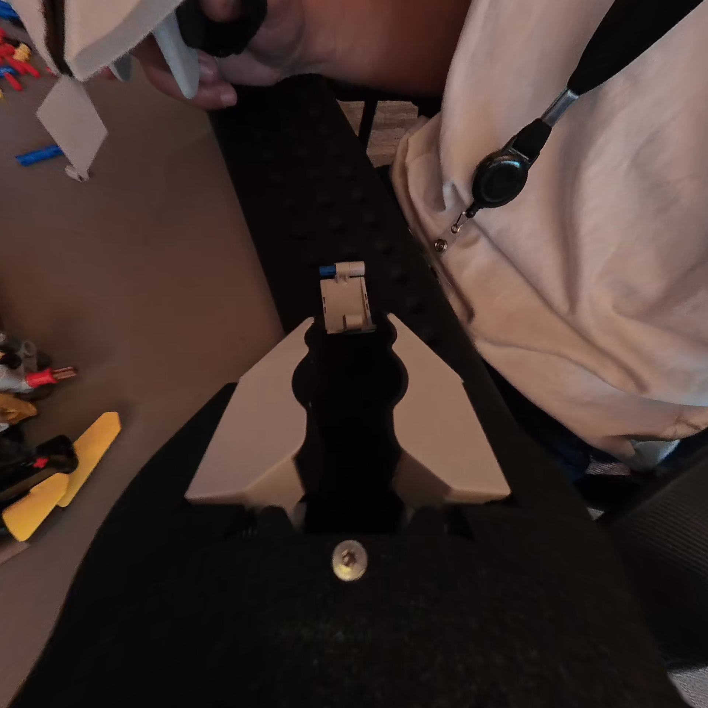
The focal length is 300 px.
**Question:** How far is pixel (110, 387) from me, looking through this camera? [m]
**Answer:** 0.146

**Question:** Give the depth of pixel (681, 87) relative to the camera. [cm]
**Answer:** 13.7

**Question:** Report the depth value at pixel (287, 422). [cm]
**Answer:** 8.1

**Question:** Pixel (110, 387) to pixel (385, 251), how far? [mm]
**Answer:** 164

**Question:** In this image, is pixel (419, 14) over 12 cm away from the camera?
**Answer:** yes

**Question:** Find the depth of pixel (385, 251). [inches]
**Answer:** 7.2

